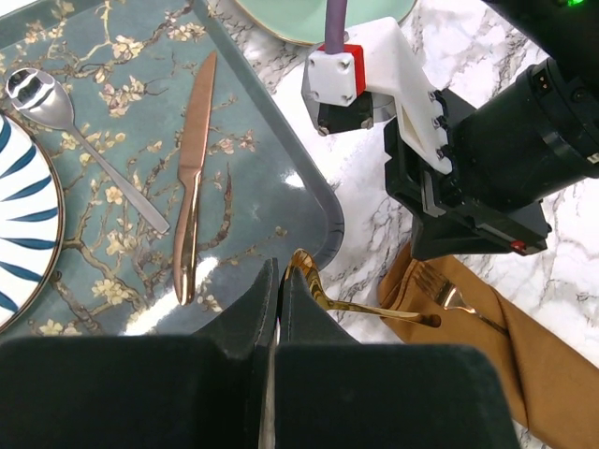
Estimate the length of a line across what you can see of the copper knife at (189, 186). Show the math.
Real span: about 20.3 cm
Edge pixels: (179, 303), (201, 65)
Apparent span = sqrt((201 - 179)^2 + (303 - 65)^2) = 239 px
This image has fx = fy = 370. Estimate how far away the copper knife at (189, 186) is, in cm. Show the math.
Distance from the camera = focal length * real span / apparent span = 370 * 20.3 / 239 = 31.4 cm
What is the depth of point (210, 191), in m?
0.307
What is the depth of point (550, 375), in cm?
31.6
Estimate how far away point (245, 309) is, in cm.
9.6
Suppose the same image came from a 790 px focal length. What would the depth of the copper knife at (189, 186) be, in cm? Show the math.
Distance from the camera = focal length * real span / apparent span = 790 * 20.3 / 239 = 67.1 cm
